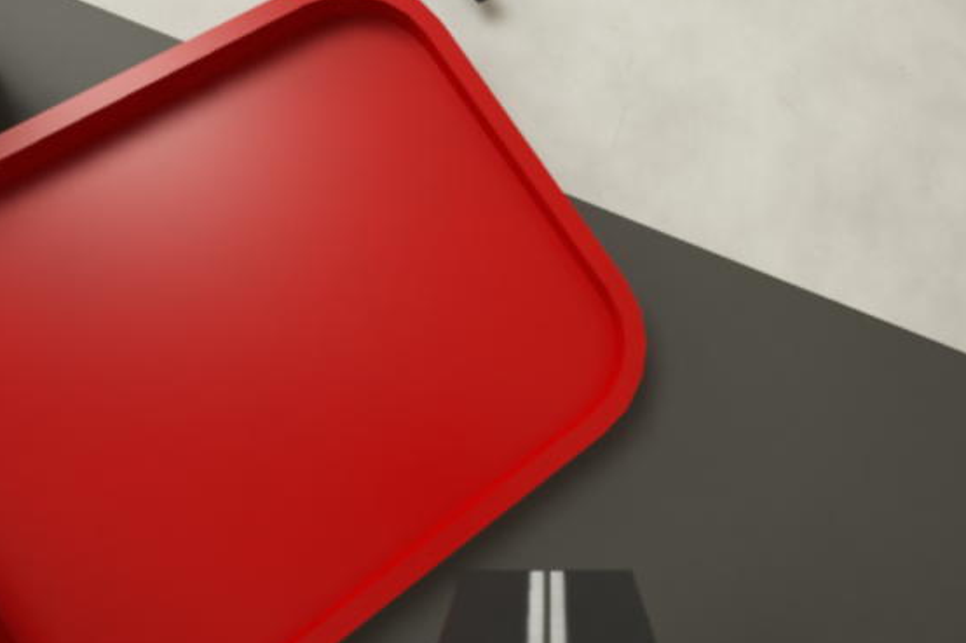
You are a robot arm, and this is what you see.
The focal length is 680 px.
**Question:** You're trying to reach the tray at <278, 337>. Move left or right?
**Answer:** left

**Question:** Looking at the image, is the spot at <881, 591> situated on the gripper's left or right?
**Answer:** right

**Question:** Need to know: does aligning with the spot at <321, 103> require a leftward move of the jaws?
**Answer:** yep

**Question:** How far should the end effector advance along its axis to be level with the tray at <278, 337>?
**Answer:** ~11.7 centimeters

